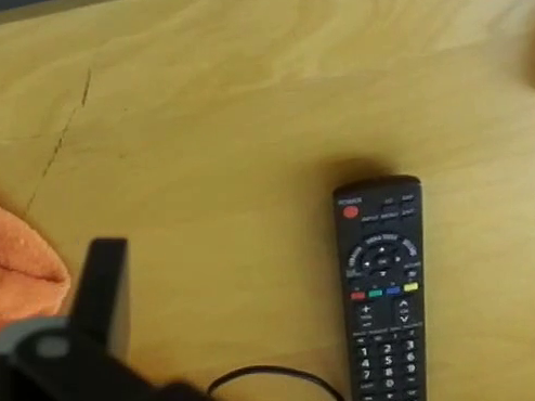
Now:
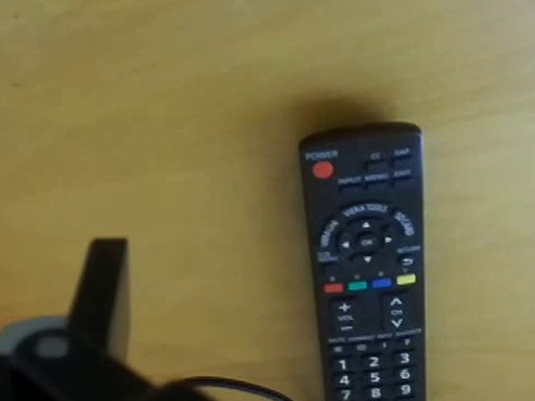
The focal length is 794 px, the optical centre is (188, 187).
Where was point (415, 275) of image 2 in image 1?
[417, 283]
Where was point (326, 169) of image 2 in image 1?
[353, 211]
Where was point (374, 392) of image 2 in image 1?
[387, 371]
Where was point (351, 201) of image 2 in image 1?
[371, 232]
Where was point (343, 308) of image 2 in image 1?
[365, 309]
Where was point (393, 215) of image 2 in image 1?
[401, 241]
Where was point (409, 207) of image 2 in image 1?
[413, 235]
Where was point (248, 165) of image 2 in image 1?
[292, 207]
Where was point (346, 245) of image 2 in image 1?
[367, 264]
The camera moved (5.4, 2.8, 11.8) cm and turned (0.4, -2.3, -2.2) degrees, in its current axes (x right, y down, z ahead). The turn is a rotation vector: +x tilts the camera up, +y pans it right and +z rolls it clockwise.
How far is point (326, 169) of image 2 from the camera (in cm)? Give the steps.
Same point in image 1: (353, 211)
Lens distortion: small
With the camera's turn undone = (353, 211) rotated by (-0.4, 2.3, 2.2) degrees = (385, 224)
Parallax in x = 385 - 326 = 59 px
Pixels from centre = 385 - 188 = 197 px
Depth = (focal length * move right - pixels from centre * move ahead) / parallax = (794 * 5.4 - 197 * 11.8) / 59 = (4287.6 - 2324.6) / 59 = 1963 / 59 = 33.3 cm
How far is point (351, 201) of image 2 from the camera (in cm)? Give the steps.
Same point in image 1: (371, 232)
Lens distortion: small
With the camera's turn undone = (371, 232) rotated by (-0.4, 2.3, 2.2) degrees = (403, 246)
Parallax in x = 403 - 351 = 52 px
Pixels from centre = 403 - 188 = 215 px
Depth = (focal length * move right - pixels from centre * move ahead) / parallax = (794 * 5.4 - 215 * 11.8) / 52 = (4287.6 - 2537) / 52 = 1750.6 / 52 = 33.7 cm
